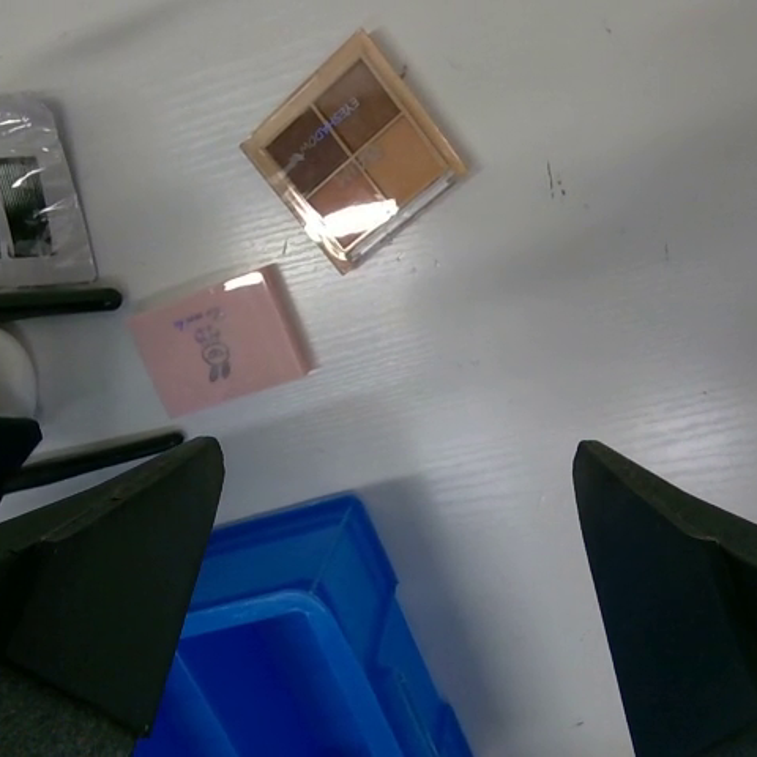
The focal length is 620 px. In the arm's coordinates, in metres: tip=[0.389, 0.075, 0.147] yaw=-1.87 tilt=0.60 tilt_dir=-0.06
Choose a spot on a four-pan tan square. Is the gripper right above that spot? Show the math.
Four-pan tan square: at (354, 156)
Spot straight below the gripper: (456, 334)
Error right in the picture ≈ -0.042 m
Error up in the picture ≈ 0.074 m
Picture right, in the arm's axes = (cos(yaw), sin(yaw)) = (cos(-1.87), sin(-1.87)) = (-0.295, -0.956)
Picture up, in the arm's axes = (-sin(yaw), cos(yaw)) = (0.956, -0.295)
Move = error right × picture right + error up × picture up = -0.042 × (-0.295, -0.956) + 0.074 × (0.956, -0.295) = (0.083, 0.018) m
Target = tip + move = (0.389, 0.075) + (0.083, 0.018) = (0.472, 0.093) m
Length of the move = √(0.083² + 0.018²) = 0.085 m
Lined up (within 0.02 m)? 0.085 ≥ 0.02, so no
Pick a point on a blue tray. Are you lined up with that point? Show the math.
Blue tray: at (298, 661)
Spot straight below the gripper: (456, 334)
Error right in the picture ≈ -0.082 m
Error up in the picture ≈ -0.186 m
Picture right, in the arm's axes = (cos(yaw), sin(yaw)) = (cos(-1.87), sin(-1.87)) = (-0.295, -0.956)
Picture up, in the arm's axes = (-sin(yaw), cos(yaw)) = (0.956, -0.295)
Move = error right × picture right + error up × picture up = -0.082 × (-0.295, -0.956) + (-0.186) × (0.956, -0.295) = (-0.154, 0.133) m
Target = tip + move = (0.389, 0.075) + (-0.154, 0.133) = (0.235, 0.208) m
Length of the move = √((-0.154)² + 0.133²) = 0.203 m
Lined up (within 0.02 m)? 0.203 ≥ 0.02, so no
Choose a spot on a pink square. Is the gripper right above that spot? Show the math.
Pink square: at (224, 343)
Spot straight below the gripper: (456, 334)
Error right in the picture ≈ -0.103 m
Error up in the picture ≈ -0.006 m
Picture right, in the arm's axes = (cos(yaw), sin(yaw)) = (cos(-1.87), sin(-1.87)) = (-0.295, -0.956)
Picture up, in the arm's axes = (-sin(yaw), cos(yaw)) = (0.956, -0.295)
Move = error right × picture right + error up × picture up = -0.103 × (-0.295, -0.956) + (-0.006) × (0.956, -0.295) = (0.025, 0.100) m
Target = tip + move = (0.389, 0.075) + (0.025, 0.100) = (0.414, 0.175) m
Length of the move = √(0.025² + 0.100²) = 0.103 m
Lined up (within 0.02 m)? 0.103 ≥ 0.02, so no
